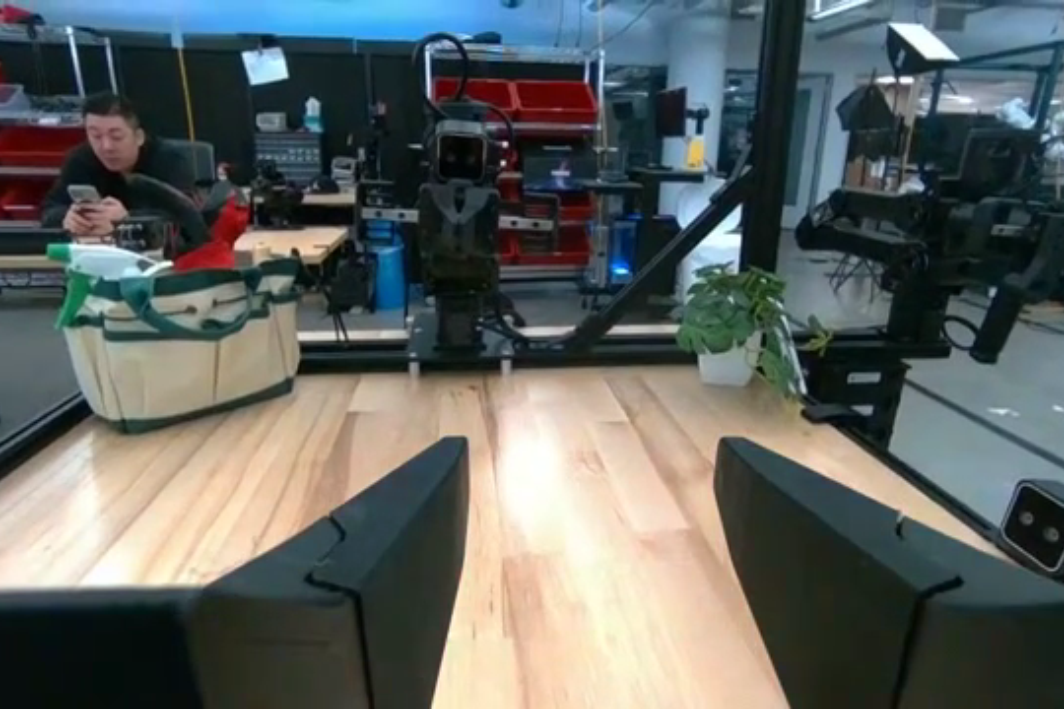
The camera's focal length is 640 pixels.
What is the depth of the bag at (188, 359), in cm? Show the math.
Actual size ≈ 13.5 cm
Edges: (178, 275), (195, 416)
Size in the image = √((195 - 178)² + (416 - 275)²) = 142 px
Depth = focal length × actual size / size in the image = 640 × 13.5 / 142 = 60.8 cm
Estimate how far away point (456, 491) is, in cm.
9.4
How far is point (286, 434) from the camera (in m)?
0.588
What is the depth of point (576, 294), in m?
4.900
